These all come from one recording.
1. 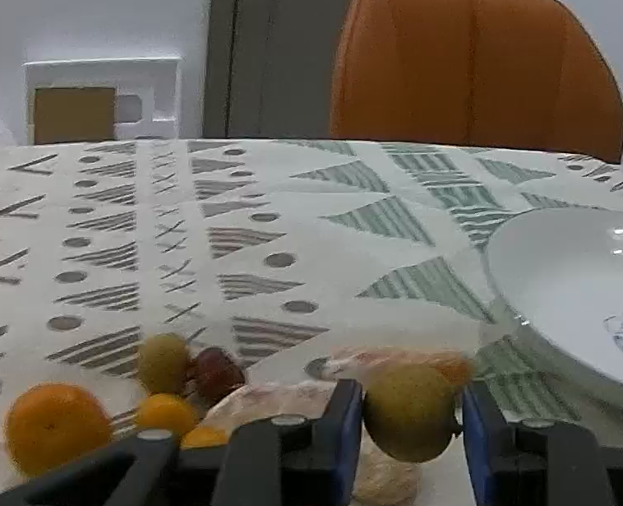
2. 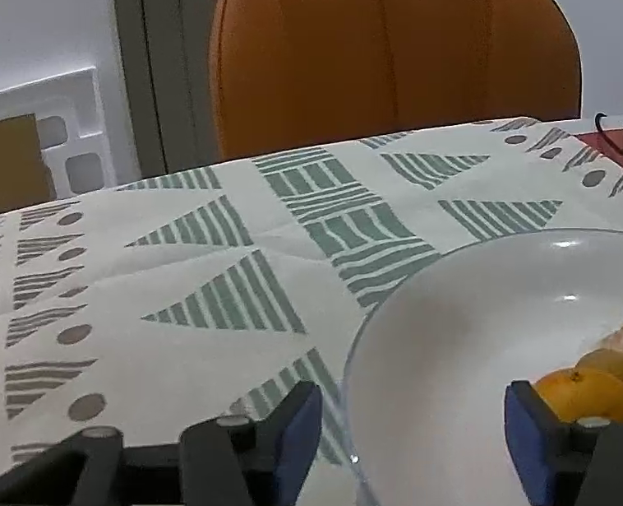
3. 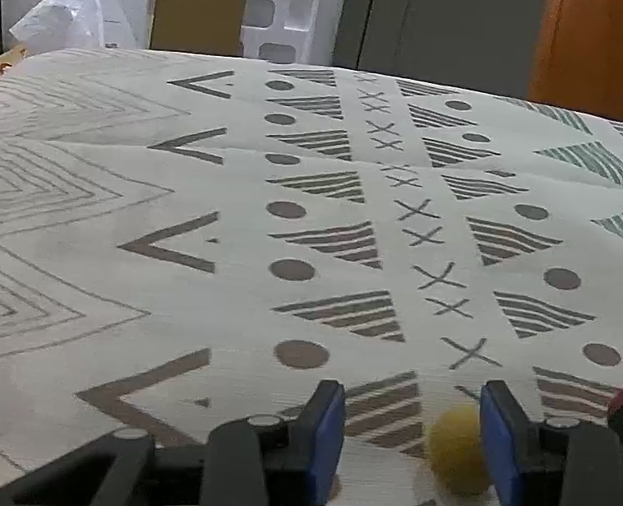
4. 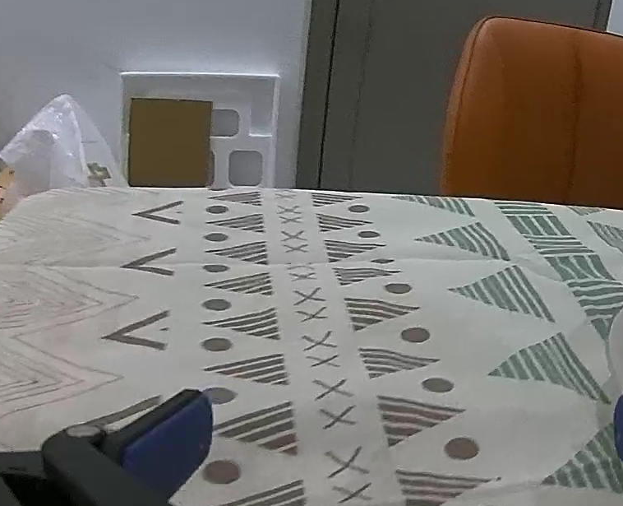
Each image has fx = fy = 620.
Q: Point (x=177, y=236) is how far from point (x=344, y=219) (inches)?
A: 5.6 inches
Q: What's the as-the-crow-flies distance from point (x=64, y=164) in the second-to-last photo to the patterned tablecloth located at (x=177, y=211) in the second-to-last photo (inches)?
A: 2.9 inches
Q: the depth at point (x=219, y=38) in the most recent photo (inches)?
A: 64.2 inches
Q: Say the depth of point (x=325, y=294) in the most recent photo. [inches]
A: 16.3 inches
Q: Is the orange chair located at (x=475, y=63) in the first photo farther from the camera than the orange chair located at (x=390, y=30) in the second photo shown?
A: Yes
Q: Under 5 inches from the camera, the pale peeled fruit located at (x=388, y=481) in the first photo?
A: No
